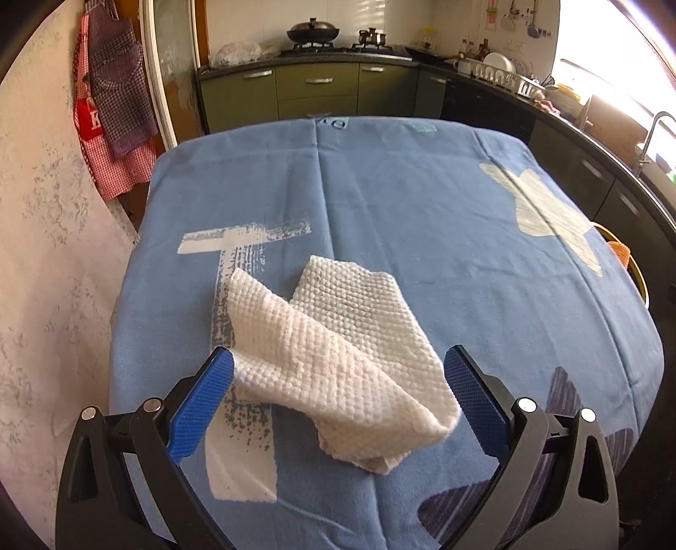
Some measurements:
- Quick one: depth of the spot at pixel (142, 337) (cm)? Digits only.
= 14.2
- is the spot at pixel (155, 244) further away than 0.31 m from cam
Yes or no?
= No.
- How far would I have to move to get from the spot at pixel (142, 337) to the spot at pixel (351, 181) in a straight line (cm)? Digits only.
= 23.5
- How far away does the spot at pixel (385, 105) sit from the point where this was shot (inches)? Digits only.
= 51.6
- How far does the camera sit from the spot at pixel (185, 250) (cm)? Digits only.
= 19.2
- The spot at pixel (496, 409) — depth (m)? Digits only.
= 0.063
